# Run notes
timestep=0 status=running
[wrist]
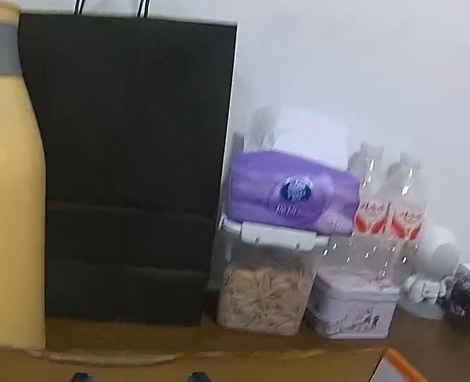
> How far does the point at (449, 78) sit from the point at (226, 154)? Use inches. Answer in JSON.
{"answer_in": 14.7}
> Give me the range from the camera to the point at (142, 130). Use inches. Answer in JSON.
{"answer_in": 17.6}
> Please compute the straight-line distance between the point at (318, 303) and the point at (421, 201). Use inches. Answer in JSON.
{"answer_in": 8.9}
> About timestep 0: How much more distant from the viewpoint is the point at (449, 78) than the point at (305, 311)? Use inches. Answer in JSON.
{"answer_in": 3.6}
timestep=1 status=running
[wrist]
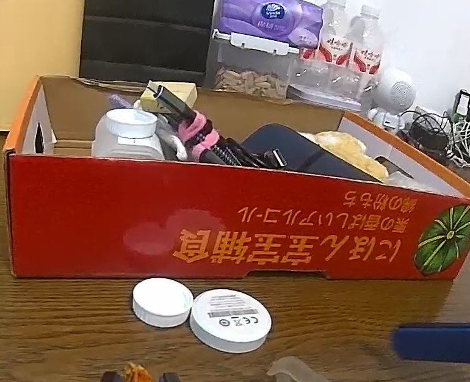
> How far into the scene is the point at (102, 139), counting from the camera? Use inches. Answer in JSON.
{"answer_in": 10.3}
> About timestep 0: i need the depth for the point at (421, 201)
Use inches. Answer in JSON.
{"answer_in": 24.3}
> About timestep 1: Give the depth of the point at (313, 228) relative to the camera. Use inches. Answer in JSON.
{"answer_in": 10.2}
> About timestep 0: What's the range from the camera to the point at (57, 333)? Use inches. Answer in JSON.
{"answer_in": 16.7}
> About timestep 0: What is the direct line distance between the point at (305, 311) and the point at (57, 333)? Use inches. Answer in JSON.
{"answer_in": 11.6}
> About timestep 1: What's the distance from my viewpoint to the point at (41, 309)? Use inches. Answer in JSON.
{"answer_in": 7.9}
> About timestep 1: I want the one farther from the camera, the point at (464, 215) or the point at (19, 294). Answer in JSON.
{"answer": "point at (464, 215)"}
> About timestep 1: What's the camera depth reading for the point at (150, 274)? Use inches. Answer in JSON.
{"answer_in": 9.5}
